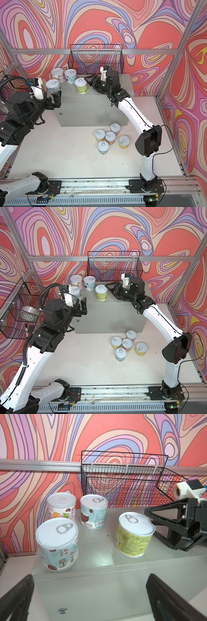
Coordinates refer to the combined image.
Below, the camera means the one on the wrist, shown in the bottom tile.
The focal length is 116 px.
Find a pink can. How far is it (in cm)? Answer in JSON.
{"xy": [61, 507], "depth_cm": 28.2}
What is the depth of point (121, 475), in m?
0.549
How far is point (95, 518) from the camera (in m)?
0.298
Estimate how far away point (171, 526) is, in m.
0.216
